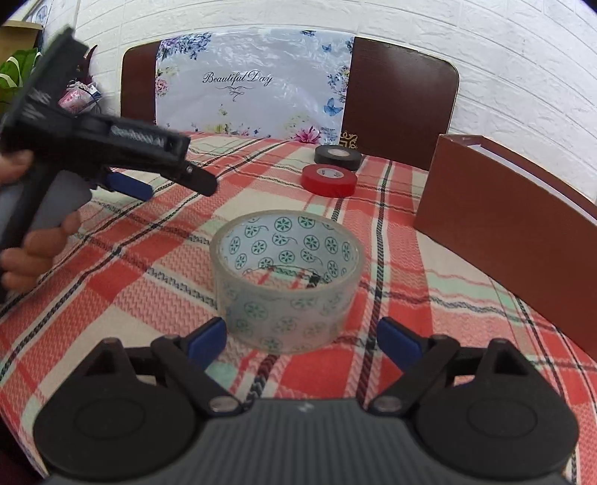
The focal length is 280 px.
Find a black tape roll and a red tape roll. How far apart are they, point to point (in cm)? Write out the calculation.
Black tape roll: pixel (349, 159), depth ≈ 40.8 cm
Red tape roll: pixel (328, 181), depth ≈ 32.8 cm
Gap across the image ≈ 7.1 cm
Depth gap = 40.8 - 32.8 = 8.0 cm
Distance = √(gap across the image² + depth gap²) = √(7.1² + 8.0²) = 10.7 cm
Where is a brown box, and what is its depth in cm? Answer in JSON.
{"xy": [494, 207], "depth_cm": 20.5}
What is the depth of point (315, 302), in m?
0.116
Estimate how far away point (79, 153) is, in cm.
11.9
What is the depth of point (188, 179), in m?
0.162
